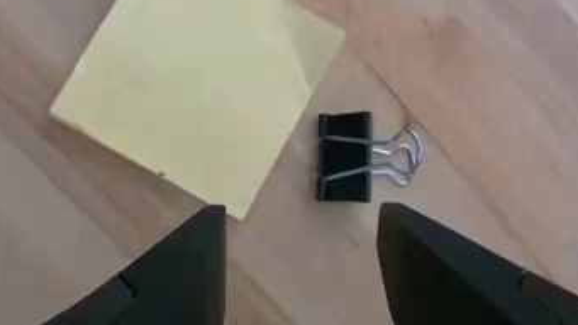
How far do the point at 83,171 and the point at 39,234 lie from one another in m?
0.025

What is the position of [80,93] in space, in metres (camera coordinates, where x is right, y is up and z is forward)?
(-0.070, 0.023, 0.182)

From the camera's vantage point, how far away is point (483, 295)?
7.1 centimetres

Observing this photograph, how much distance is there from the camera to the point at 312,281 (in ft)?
0.668

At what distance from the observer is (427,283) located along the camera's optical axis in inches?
3.39

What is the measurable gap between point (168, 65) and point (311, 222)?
7.7 cm

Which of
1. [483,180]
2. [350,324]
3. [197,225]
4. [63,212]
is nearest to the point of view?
[197,225]

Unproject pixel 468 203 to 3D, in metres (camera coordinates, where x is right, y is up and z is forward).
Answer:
(0.071, -0.016, 0.223)

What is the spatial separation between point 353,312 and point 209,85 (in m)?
0.098

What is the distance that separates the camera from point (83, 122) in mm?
182

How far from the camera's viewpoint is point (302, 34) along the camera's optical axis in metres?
0.197

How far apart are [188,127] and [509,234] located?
5.27 inches

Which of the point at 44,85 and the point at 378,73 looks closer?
the point at 44,85

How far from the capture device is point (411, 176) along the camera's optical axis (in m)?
0.217

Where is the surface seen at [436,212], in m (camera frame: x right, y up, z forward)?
(0.057, -0.019, 0.219)

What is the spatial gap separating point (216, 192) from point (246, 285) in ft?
0.116

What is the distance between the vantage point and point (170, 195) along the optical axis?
194 millimetres

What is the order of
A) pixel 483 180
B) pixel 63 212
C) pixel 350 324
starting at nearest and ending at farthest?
pixel 63 212 < pixel 350 324 < pixel 483 180

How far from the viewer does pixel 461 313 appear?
7.6 centimetres

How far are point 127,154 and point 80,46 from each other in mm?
44

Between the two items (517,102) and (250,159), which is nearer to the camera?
(250,159)

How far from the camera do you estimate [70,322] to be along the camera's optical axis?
61 mm

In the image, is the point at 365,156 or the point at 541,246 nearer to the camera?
the point at 365,156
